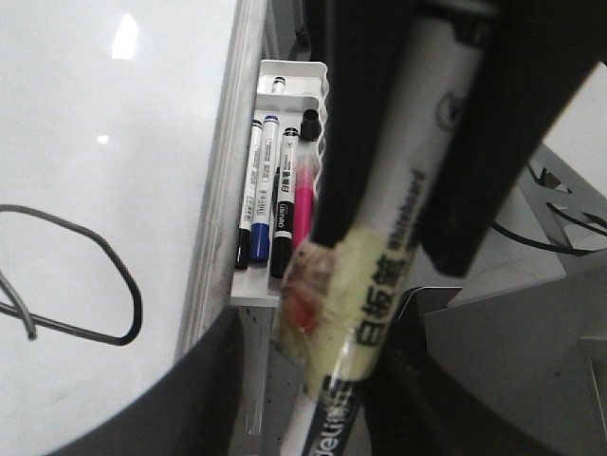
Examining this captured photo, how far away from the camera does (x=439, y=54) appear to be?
0.072 m

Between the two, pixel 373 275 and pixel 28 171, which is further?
pixel 28 171

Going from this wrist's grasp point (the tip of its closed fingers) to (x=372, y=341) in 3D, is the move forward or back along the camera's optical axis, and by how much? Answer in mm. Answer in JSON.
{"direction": "back", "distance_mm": 26}

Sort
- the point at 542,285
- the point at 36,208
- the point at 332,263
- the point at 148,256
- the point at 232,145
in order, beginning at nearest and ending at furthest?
the point at 332,263, the point at 36,208, the point at 148,256, the point at 232,145, the point at 542,285

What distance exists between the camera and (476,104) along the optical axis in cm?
7.5

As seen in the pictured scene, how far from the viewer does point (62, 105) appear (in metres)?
0.193

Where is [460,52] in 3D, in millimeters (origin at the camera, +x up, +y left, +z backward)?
(24, -24, -72)

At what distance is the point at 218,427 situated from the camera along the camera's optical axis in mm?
97

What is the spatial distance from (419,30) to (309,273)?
0.161 feet

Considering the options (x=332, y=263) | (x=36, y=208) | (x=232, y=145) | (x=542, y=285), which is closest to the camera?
(x=332, y=263)

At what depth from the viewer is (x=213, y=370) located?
9.0cm

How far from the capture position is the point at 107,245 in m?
0.189

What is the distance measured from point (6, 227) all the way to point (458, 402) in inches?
6.36

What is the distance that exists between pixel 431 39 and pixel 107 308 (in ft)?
0.522

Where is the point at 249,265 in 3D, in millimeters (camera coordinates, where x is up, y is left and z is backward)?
(-47, 45, -390)

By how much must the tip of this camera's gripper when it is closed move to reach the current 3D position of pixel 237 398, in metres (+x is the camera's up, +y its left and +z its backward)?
(-0.031, 0.022, -0.042)

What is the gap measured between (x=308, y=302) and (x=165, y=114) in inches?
6.31

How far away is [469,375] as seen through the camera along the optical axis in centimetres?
70.3

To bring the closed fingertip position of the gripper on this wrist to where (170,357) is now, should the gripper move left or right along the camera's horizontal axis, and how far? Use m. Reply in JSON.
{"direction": "left", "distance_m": 0.054}

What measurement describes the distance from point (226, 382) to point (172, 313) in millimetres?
103

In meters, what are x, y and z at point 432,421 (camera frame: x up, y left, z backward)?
(-0.032, -0.020, -0.072)

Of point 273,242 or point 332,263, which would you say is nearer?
point 332,263

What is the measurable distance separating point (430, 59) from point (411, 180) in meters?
0.020

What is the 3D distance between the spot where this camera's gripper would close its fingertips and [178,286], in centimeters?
10.1

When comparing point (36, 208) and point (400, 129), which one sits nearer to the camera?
point (400, 129)

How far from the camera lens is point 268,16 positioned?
29.9cm

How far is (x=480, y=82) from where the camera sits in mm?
74
